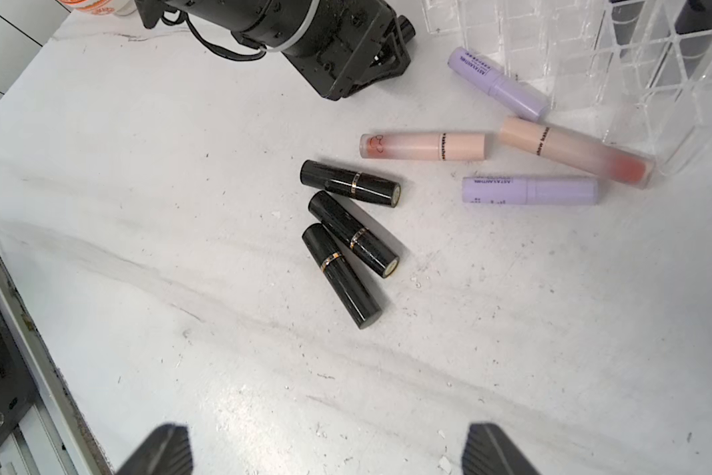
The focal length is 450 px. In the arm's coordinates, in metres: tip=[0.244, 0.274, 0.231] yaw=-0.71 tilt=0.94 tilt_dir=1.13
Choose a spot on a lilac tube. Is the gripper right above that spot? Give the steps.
Lilac tube: pixel (524, 101)
Where the gripper would land: (442, 424)
Gap right in the picture ≈ 0.078 m
Gap up in the picture ≈ 0.193 m
Picture right, in the arm's axes = (cos(yaw), sin(yaw)) = (cos(-0.71), sin(-0.71)) = (0.758, -0.652)
Picture up, in the arm's axes = (-sin(yaw), cos(yaw)) = (0.652, 0.758)
Move = gap right * picture right + gap up * picture up = 0.078 * (0.758, -0.652) + 0.193 * (0.652, 0.758) = (0.185, 0.095) m
Goal = tip + move = (0.244, 0.274) + (0.185, 0.095) = (0.429, 0.369) m
Distance to move = sqrt(0.185^2 + 0.095^2) = 0.208 m
Lined up (within 0.02 m)? 0.208 >= 0.02, so no
